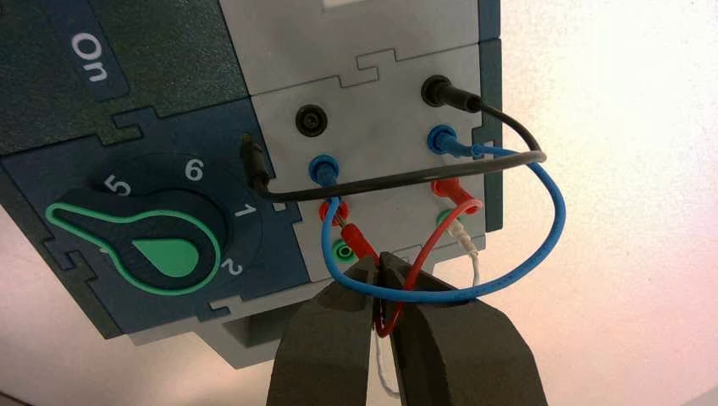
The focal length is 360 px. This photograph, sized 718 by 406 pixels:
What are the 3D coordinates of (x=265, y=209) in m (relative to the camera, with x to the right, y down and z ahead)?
(-0.042, 0.004, 0.167)

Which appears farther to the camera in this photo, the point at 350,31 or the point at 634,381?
the point at 634,381

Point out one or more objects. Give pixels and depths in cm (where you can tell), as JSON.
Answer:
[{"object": "black wire", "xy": [406, 177]}, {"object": "white lead", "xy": [466, 241], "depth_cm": 17.6}, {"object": "blue wire", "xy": [558, 216]}, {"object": "green knob", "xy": [161, 254], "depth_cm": 14.5}, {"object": "red wire", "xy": [421, 254]}, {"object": "green socket", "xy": [343, 249]}]

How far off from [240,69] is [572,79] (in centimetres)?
23.7

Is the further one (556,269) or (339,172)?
(556,269)

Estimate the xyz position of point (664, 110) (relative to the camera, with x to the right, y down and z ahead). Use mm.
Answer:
(245, -73, 284)

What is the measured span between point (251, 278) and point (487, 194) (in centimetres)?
12.8

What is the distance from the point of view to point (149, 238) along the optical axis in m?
0.142

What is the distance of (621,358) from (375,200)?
438mm

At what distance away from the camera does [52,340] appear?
0.277m

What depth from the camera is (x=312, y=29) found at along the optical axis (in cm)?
13.8

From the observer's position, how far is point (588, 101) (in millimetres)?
269

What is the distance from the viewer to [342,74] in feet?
0.484

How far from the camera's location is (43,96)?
132 millimetres

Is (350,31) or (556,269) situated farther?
(556,269)

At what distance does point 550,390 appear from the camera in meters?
0.429

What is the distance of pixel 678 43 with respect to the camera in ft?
0.856
